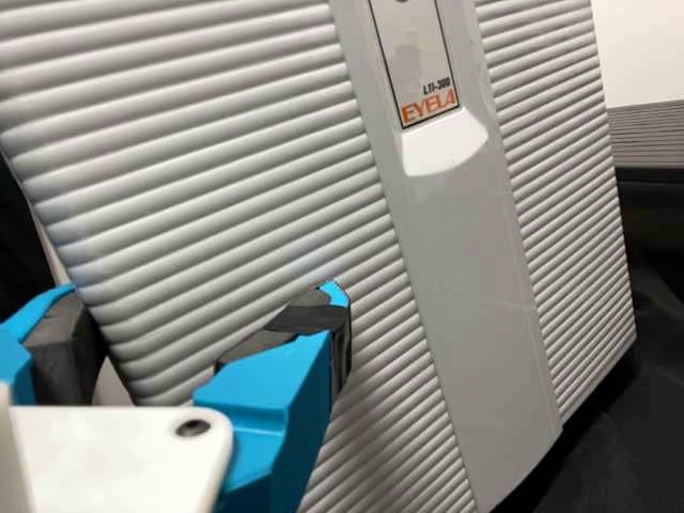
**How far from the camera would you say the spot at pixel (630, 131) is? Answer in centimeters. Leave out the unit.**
46.2

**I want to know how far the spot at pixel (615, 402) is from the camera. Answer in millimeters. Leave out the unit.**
358

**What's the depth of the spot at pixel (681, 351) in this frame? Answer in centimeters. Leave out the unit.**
36.7

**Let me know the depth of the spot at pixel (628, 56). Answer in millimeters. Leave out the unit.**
578

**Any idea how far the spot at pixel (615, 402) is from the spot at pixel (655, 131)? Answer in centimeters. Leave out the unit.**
24.7

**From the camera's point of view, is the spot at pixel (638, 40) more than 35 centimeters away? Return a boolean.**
true

